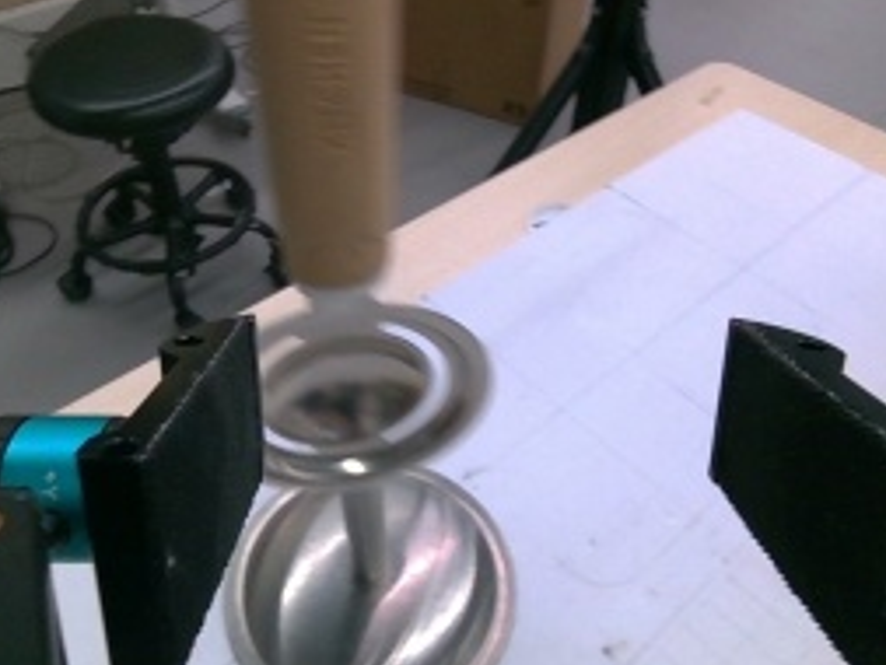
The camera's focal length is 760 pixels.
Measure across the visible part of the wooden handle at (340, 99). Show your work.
Physical size ≈ 2.2 cm
Endpoints: (260, 99), (397, 99)
Apparent size = 397 − 260 = 137 px
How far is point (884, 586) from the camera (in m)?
0.072
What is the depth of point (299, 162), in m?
0.128
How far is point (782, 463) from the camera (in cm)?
9.0
